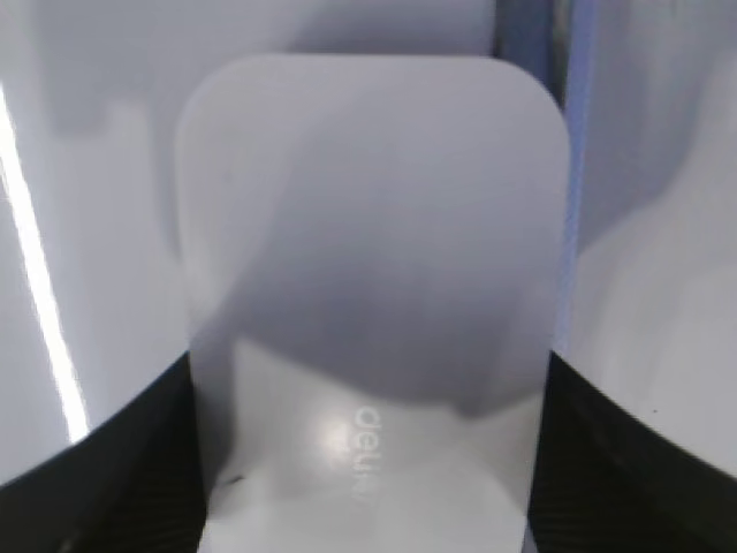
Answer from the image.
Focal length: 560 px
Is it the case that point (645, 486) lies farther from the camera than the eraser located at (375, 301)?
No
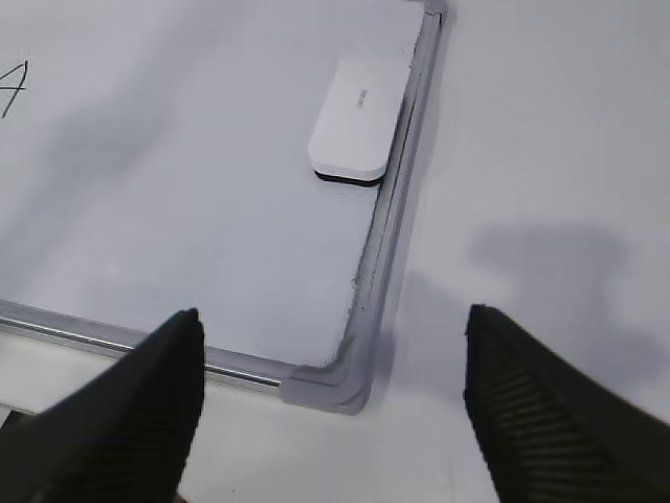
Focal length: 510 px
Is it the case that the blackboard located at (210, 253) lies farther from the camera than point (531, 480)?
Yes
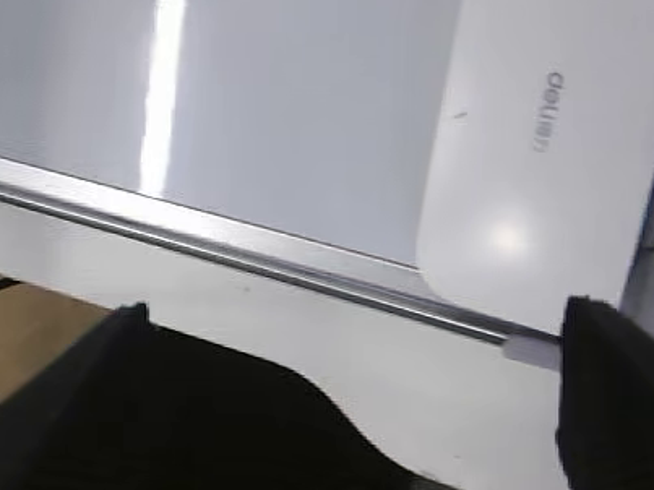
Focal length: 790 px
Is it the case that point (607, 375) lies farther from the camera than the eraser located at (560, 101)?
No
